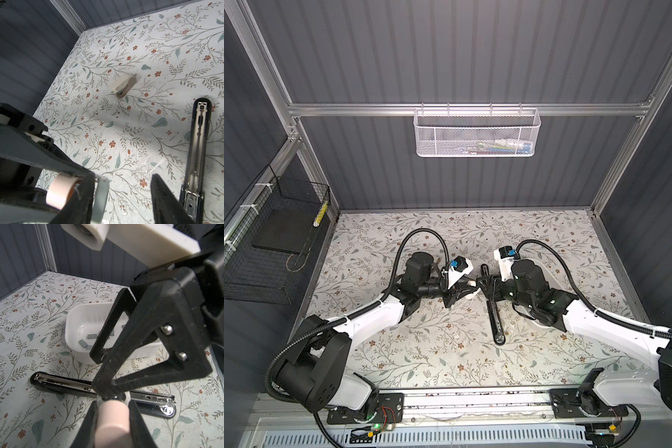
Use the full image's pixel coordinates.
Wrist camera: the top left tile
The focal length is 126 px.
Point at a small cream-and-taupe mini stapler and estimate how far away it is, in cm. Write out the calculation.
Location: (123, 85)
Opposite edges: (115, 93), (132, 75)
Span in the image = sqrt((132 - 115)**2 + (93 - 75)**2) = 25 px
Actual span ~ 6.3 cm
Depth = focal length * actual span / span in the image = 126 * 6.3 / 25 = 31.8 cm
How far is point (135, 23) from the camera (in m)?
0.461
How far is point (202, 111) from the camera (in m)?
0.211
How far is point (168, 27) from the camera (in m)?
0.372
